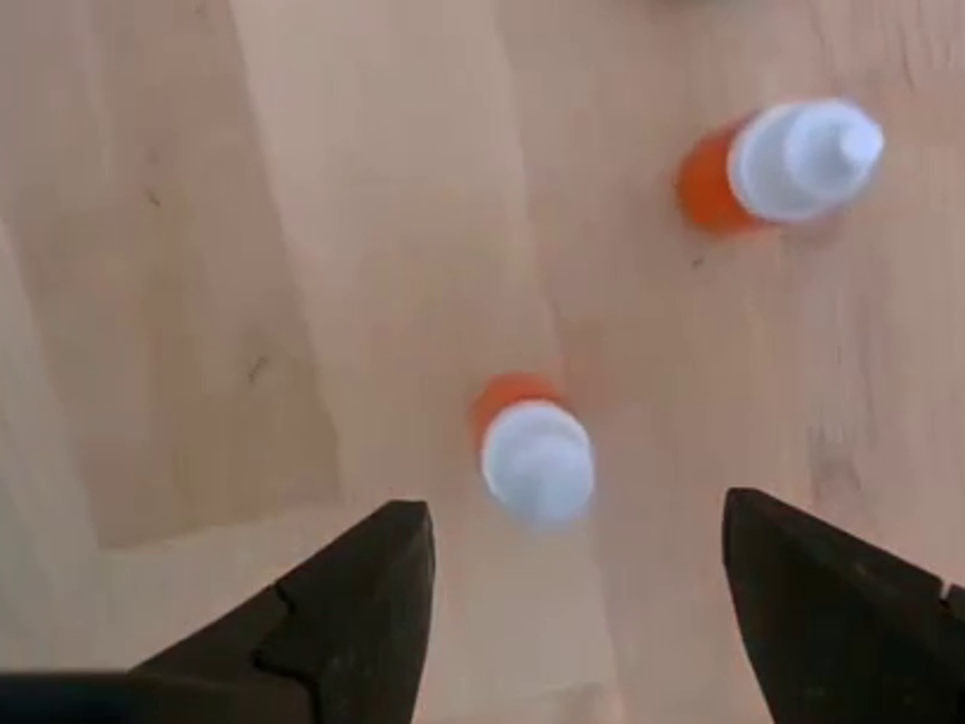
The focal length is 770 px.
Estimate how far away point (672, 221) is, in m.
0.146
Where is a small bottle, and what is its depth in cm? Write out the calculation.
Pixel: (779, 169)
Edges: (758, 114), (802, 221)
Size in the image = √((802 − 758)² + (221 − 114)²) = 116 px
True size ≈ 1.7 cm
Distance from the camera = focal length × true size ÷ size in the image = 770 × 1.7 ÷ 116 = 11.3 cm
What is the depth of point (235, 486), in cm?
14.5
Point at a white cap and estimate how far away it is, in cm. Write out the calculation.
Pixel: (538, 450)
Edges: (483, 463), (592, 463)
Size in the image = 592 − 483 = 109 px
True size ≈ 1.6 cm
Distance from the camera = focal length × true size ÷ size in the image = 770 × 1.6 ÷ 109 = 11.3 cm
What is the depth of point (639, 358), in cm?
14.8
